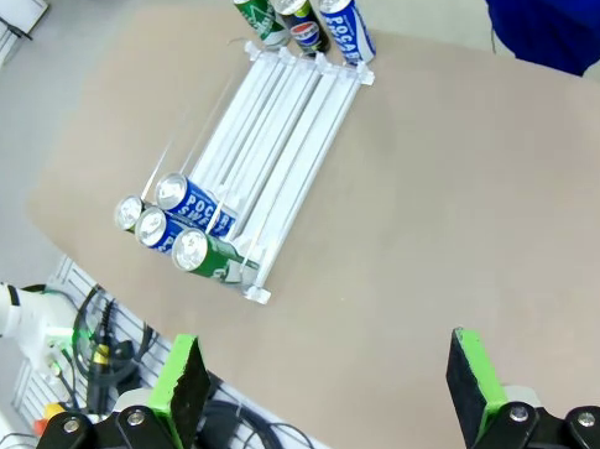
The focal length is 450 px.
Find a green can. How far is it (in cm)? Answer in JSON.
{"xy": [201, 254], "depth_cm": 50.3}
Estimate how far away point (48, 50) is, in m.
2.817
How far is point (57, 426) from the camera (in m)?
0.083
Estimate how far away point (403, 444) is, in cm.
48.9
